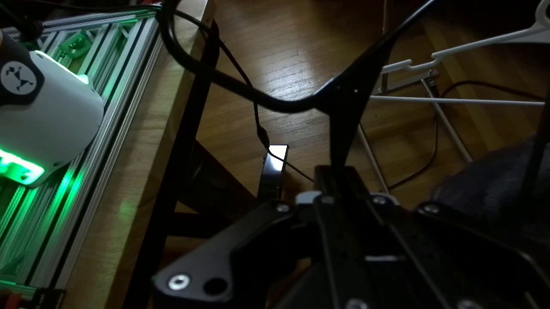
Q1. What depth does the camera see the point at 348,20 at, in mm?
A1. 1489 millimeters

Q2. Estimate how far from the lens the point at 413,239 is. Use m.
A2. 0.097 meters

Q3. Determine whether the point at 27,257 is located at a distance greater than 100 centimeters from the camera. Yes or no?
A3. no

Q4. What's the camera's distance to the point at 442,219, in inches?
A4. 4.5 inches

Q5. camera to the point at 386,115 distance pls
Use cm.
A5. 120.3 centimeters

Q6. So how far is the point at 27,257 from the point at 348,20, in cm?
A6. 148.8 centimeters

